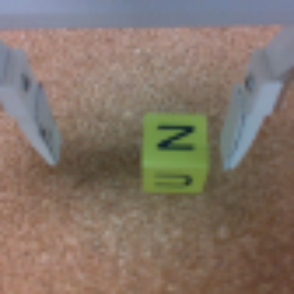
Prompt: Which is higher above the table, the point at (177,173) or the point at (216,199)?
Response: the point at (177,173)

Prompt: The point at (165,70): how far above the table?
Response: 0.0 cm

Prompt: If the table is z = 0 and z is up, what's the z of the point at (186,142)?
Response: 3.5 cm

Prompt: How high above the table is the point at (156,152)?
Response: 3.5 cm

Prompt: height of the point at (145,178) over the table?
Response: 1.9 cm

